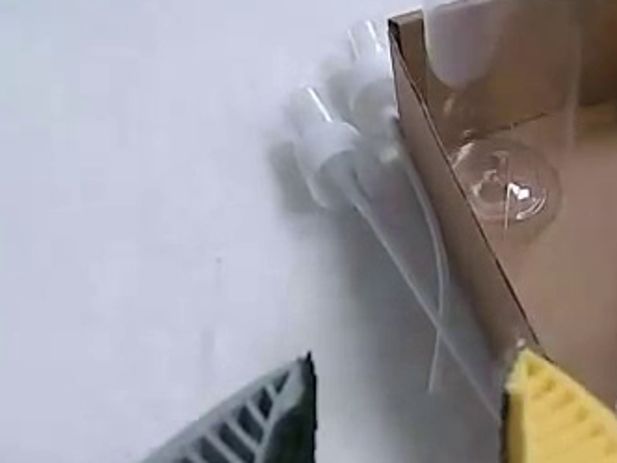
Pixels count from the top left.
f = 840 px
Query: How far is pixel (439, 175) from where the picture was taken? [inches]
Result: 8.2 in
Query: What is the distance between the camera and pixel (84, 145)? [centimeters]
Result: 26.1 cm
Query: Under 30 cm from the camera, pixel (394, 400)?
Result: Yes
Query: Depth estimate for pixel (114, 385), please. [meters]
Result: 0.213 m
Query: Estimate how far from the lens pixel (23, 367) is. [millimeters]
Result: 220 mm
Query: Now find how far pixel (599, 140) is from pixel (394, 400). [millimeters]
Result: 101 mm
